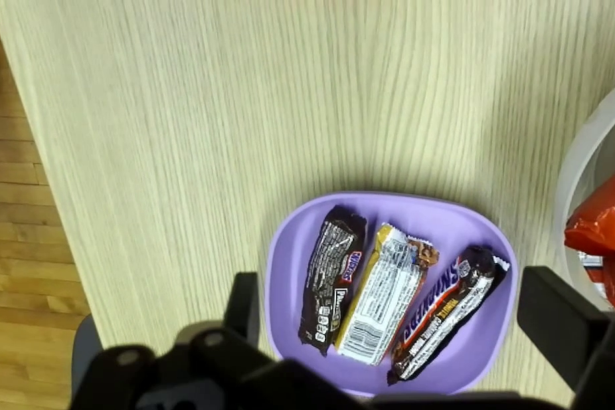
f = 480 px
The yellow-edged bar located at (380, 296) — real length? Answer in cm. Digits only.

11.3

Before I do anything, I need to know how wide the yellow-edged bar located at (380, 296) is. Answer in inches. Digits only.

1.6

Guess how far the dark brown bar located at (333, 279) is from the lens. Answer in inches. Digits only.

14.7

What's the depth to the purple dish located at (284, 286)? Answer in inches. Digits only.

15.9

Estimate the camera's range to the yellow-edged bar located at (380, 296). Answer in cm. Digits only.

37.0

